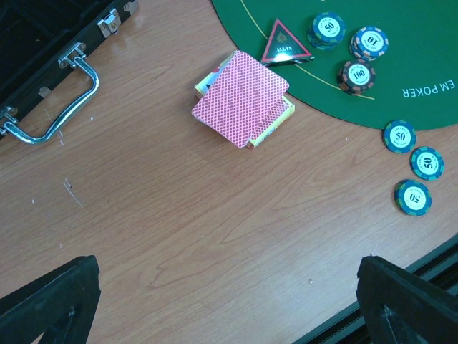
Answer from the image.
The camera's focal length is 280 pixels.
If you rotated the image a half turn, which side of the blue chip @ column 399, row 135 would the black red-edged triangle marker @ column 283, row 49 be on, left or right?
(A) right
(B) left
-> A
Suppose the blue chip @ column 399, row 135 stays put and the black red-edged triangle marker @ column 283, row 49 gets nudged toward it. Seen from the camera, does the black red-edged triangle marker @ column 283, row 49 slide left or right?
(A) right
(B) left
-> A
